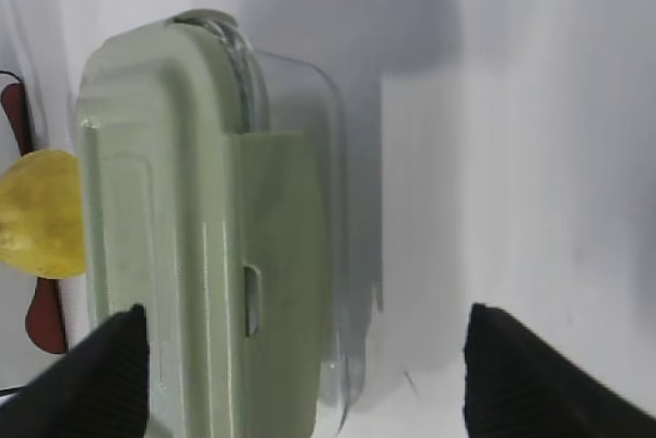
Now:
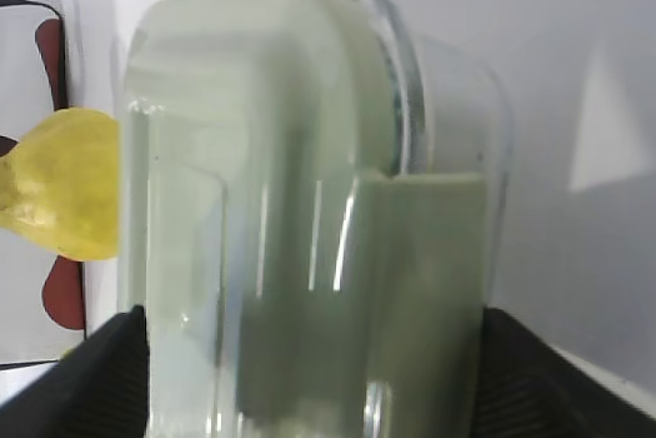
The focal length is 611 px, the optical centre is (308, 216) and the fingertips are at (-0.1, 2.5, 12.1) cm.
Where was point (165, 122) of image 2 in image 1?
[107, 131]
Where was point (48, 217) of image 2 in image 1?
[25, 240]
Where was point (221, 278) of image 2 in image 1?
[153, 226]
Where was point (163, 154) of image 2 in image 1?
[107, 155]
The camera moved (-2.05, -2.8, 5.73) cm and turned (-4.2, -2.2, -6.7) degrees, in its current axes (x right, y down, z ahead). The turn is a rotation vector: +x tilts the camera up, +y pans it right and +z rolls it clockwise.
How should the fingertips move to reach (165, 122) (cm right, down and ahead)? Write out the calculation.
Match in image 1: (107, 131)
Lens distortion: small
With the camera's turn undone = (107, 131) rotated by (4.2, 2.2, 6.7) degrees = (144, 64)
Shift in y = 64 - 122 = -58 px
Pixels from centre = 64 - 216 = -152 px
Depth = (focal length × move down - pixels from centre × move ahead) / shift = (611 × (-2.8) - (-152) × 5.73) / (-58) = (-1710.8 - (-870.96)) / (-58) = -839.84 / (-58) = 14.5 cm
Right of the camera = (x - centre x) × depth / focal length = (165 - 308) × 14.5 / 611 = -3.4 cm
Down from the camera = (y - centre y) × depth / focal length = (122 - 216) × 14.5 / 611 = -2.2 cm
From the fingertips = (right, down, depth) - fingertips = (-3.4, -2.2, 14.5) - (-0.1, 2.5, 12.1) = (-3.3, -4.7, 2.4) cm
Between the fingers? no
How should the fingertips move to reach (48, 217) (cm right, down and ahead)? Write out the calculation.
Match in image 1: (25, 240)
Lens distortion: small
With the camera's turn undone = (25, 240) rotated by (4.2, 2.2, 6.7) degrees = (54, 164)
Shift in y = 164 - 217 = -53 px
Pixels from centre = 164 - 216 = -52 px
Depth = (focal length × move down - pixels from centre × move ahead) / shift = (611 × (-2.8) - (-52) × 5.73) / (-53) = (-1710.8 - (-297.96)) / (-53) = -1412.84 / (-53) = 26.7 cm
Right of the camera = (x - centre x) × depth / focal length = (48 - 308) × 26.7 / 611 = -11.4 cm
Down from the camera = (y - centre y) × depth / focal length = (217 - 216) × 26.7 / 611 = 0.0 cm
From the fingertips = (right, down, depth) - fingertips = (-11.4, 0.0, 26.7) - (-0.1, 2.5, 12.1) = (-11.3, -2.5, 14.6) cm
Between the fingers? no
